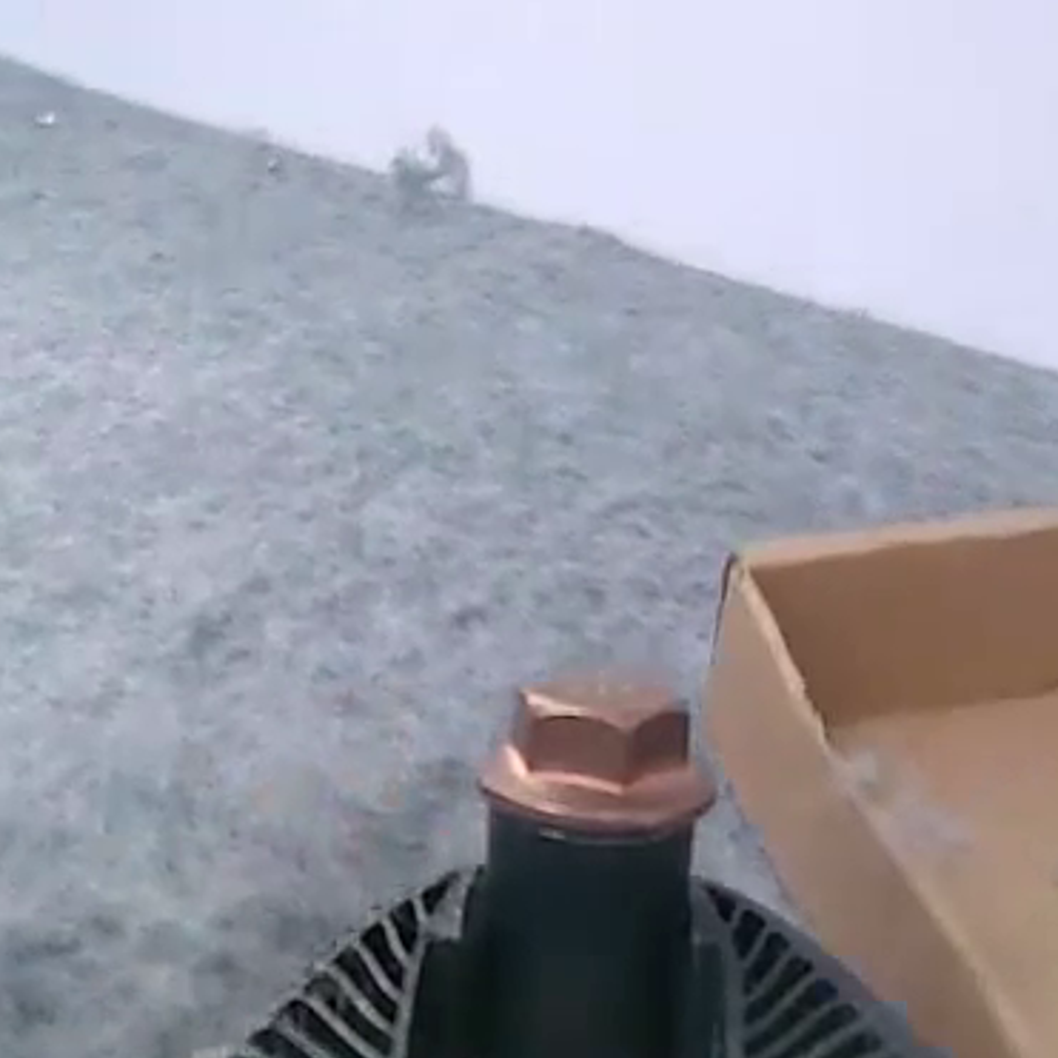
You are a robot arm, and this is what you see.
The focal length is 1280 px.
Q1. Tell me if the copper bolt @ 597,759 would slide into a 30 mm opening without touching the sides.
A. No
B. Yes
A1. B.

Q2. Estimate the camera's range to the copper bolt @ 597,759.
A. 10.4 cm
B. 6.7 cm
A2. A.

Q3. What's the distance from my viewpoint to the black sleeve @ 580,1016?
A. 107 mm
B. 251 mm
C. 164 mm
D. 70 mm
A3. A.

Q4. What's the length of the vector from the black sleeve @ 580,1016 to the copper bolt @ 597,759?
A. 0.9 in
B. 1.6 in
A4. A.

